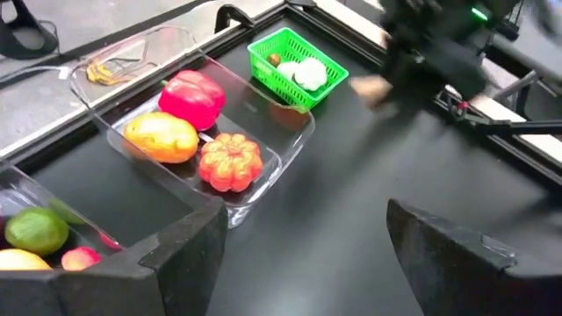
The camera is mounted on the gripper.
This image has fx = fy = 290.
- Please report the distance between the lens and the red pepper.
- Around 37.5 cm
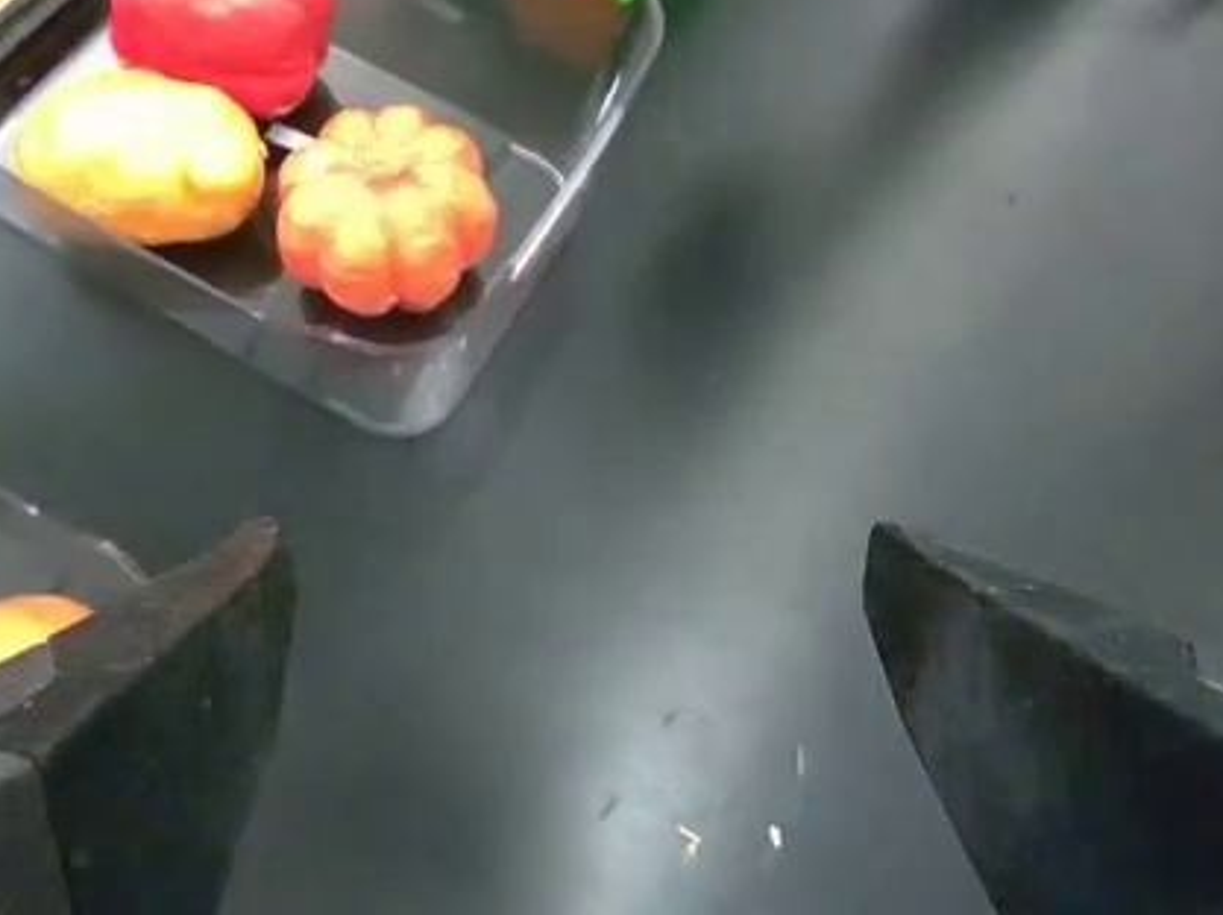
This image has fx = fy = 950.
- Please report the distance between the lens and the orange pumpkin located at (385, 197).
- Around 33.4 cm
